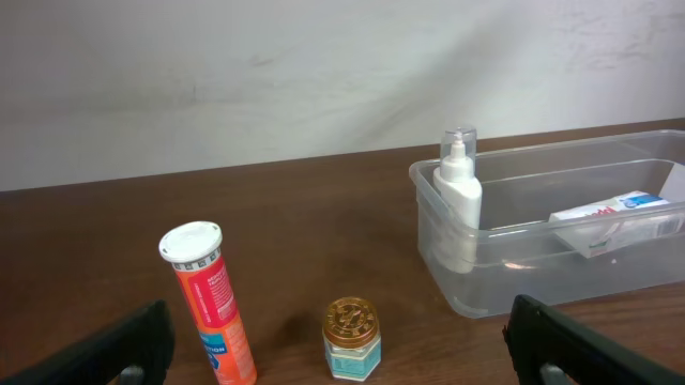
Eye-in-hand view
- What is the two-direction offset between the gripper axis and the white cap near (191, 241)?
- 86 mm left, 39 mm down
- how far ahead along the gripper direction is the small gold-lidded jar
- 109 mm
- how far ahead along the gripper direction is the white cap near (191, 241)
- 94 mm
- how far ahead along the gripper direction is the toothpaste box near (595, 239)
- 146 mm
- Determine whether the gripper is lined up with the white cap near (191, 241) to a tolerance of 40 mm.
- no
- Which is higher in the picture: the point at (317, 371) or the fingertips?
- the fingertips
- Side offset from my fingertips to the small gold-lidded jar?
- 6 mm right
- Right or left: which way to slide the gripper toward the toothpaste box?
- right
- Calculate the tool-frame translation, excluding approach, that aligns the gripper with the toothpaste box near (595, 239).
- 189 mm right, 71 mm down
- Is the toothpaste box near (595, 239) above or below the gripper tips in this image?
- above
